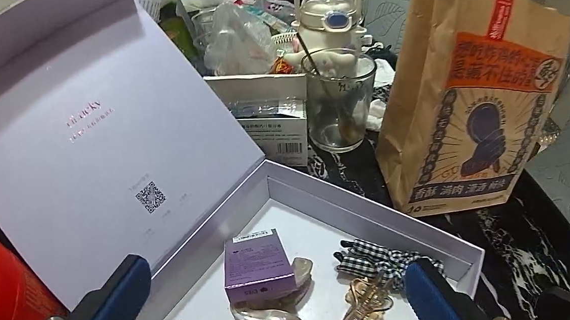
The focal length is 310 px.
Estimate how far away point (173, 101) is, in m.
0.26
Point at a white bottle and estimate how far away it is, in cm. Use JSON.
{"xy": [330, 29], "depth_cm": 36.9}
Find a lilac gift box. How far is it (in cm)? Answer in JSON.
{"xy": [378, 213], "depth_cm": 25.7}
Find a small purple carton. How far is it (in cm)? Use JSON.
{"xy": [259, 266], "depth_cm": 22.4}
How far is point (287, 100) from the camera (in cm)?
34.0
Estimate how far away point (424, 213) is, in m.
0.30
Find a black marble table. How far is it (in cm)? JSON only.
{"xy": [529, 241], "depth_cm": 25.7}
